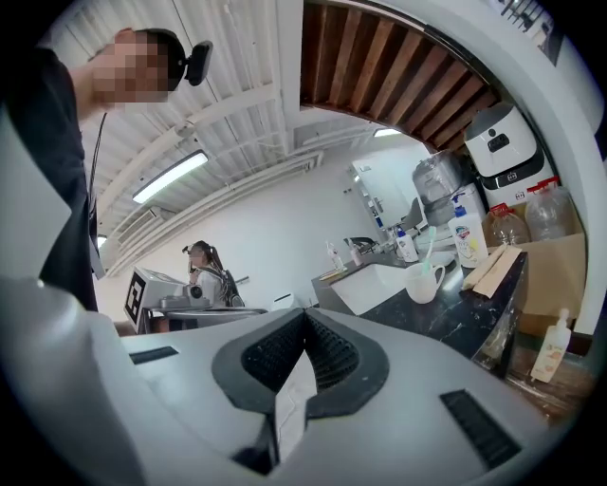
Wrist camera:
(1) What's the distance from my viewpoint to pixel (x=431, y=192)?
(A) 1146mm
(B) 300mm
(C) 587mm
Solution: (A)
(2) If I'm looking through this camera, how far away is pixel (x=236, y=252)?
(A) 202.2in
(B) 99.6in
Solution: (B)
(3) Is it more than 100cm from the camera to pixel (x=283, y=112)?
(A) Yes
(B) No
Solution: (A)
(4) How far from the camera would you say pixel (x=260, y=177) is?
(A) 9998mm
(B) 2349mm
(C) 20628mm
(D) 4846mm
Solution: (B)
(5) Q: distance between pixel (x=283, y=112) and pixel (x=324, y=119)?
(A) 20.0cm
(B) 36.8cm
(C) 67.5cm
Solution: (C)
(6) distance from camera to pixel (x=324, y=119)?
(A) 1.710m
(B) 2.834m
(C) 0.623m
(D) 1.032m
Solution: (A)
